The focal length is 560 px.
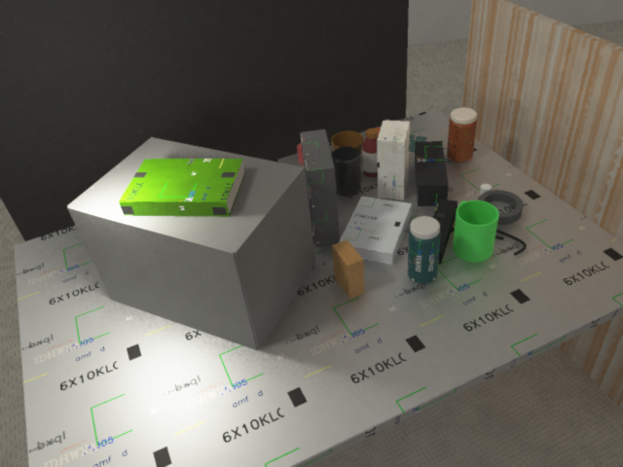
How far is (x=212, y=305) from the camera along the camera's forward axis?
1062 mm

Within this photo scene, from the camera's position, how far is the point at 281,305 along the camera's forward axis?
115.2 cm

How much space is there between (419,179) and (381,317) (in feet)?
1.319

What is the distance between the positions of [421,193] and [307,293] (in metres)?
0.395

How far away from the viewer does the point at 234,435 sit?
965mm

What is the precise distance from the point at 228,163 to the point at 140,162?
21.9cm

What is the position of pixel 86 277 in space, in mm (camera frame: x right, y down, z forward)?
(-525, 103, 1302)

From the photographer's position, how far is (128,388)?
3.469 ft

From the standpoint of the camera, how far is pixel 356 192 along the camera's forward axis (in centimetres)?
144.4

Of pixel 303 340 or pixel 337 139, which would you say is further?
pixel 337 139

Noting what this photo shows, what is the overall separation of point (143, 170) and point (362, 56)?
36.30 inches

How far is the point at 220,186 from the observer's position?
1021 millimetres

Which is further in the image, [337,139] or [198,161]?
[337,139]

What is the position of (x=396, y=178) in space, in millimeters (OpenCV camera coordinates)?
(210, -136, 1378)

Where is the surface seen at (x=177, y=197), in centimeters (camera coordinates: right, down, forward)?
(-24.1, -6.6, 100.7)

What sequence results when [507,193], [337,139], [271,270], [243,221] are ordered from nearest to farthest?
1. [243,221]
2. [271,270]
3. [507,193]
4. [337,139]

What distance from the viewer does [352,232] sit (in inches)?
50.82

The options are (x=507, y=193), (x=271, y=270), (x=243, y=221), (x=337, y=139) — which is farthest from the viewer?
(x=337, y=139)

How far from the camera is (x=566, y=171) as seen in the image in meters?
1.484

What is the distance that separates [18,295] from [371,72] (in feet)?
3.922

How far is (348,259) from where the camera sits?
1129 mm

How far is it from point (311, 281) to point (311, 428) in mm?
352
